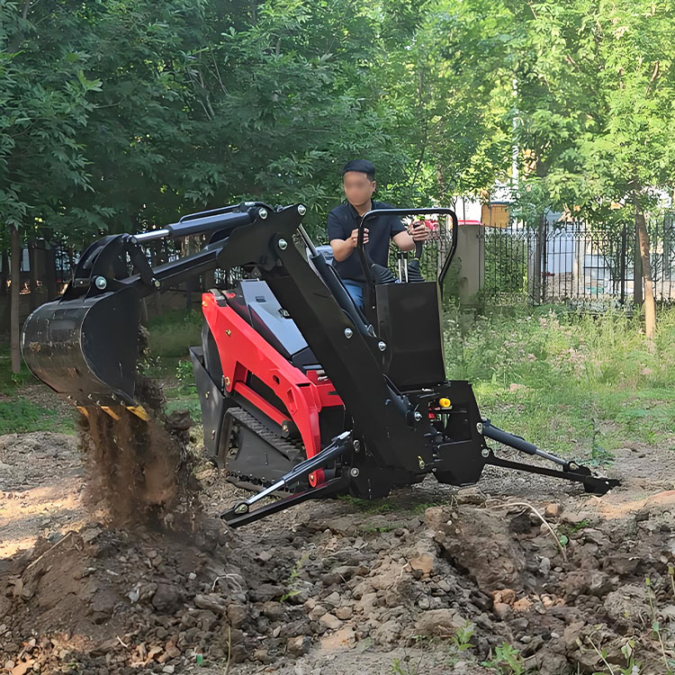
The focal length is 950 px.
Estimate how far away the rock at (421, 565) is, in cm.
405.5
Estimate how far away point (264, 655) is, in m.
3.547
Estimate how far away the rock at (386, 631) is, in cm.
359.4
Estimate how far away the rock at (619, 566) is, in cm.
401.6
